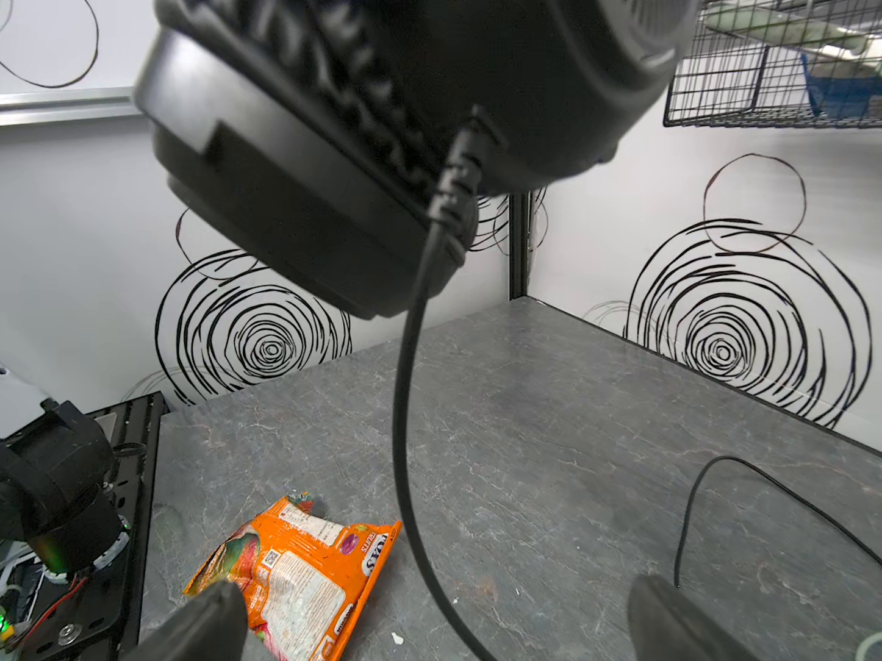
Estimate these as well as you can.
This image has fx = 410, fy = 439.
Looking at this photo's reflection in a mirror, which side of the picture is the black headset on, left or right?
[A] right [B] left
[A] right
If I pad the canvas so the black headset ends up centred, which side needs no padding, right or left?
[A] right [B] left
[A] right
